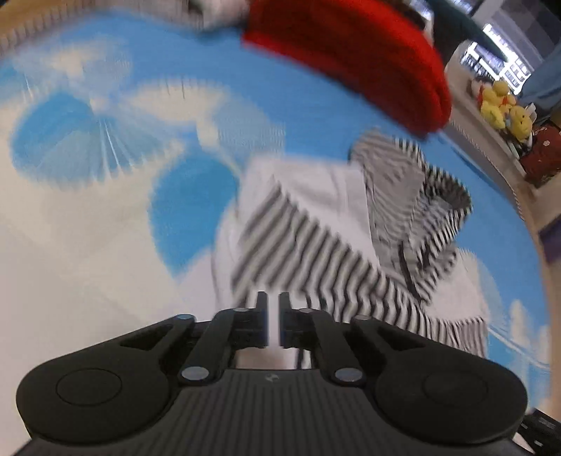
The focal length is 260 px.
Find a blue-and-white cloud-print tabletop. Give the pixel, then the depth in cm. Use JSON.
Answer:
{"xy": [105, 228], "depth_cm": 22.0}

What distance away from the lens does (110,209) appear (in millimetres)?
230

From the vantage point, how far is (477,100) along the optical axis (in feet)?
2.943

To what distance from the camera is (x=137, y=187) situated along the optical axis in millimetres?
253

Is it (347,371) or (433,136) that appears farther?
(433,136)

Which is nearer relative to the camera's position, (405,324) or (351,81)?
(405,324)

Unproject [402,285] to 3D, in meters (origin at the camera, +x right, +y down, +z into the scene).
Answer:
(0.176, 0.067, 0.322)

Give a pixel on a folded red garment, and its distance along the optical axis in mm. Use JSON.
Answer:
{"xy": [351, 53], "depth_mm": 477}

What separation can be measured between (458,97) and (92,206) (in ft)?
4.291

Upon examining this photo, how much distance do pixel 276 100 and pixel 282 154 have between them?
145mm

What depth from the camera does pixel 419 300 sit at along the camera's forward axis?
1.060 feet

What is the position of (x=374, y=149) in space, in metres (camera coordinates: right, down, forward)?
(0.172, -0.148, 0.407)

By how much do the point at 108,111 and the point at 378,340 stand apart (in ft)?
1.318

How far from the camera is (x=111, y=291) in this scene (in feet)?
0.649

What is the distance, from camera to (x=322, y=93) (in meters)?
0.506

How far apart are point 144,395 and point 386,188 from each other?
0.404 metres

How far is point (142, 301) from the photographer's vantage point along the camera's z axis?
0.206 meters

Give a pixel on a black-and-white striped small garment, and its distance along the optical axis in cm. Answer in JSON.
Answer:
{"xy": [333, 242], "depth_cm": 30.7}

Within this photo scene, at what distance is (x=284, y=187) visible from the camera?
0.314 meters

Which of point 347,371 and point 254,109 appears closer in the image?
point 347,371
